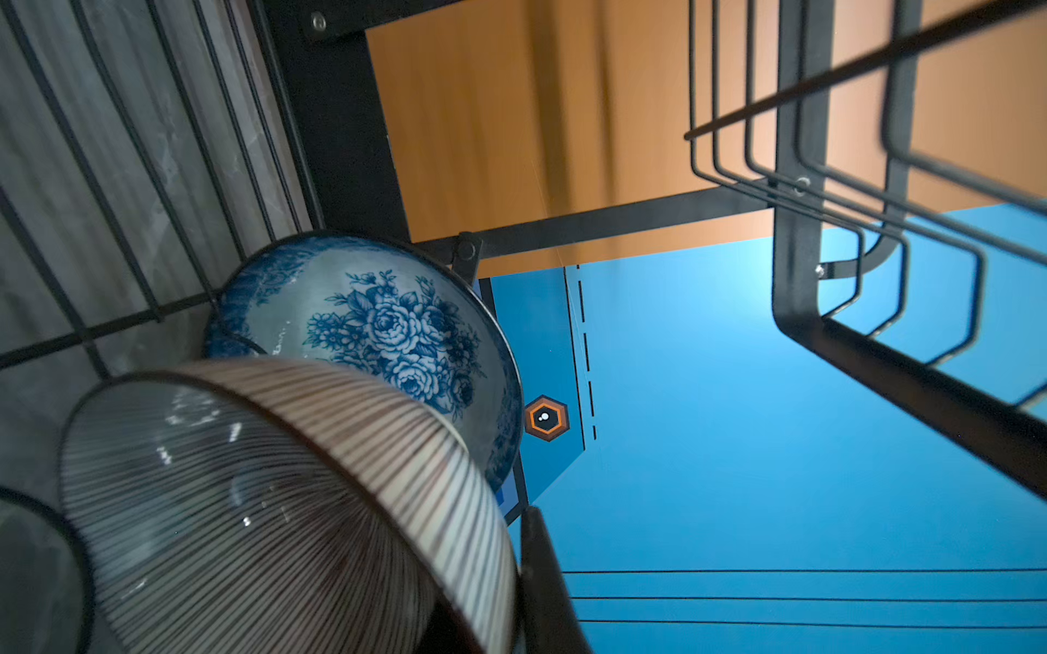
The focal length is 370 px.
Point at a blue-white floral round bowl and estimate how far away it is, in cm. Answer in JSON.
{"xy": [350, 301], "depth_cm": 16.6}
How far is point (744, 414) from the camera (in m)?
0.33
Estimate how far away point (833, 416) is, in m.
0.32
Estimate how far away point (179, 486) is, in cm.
9.5
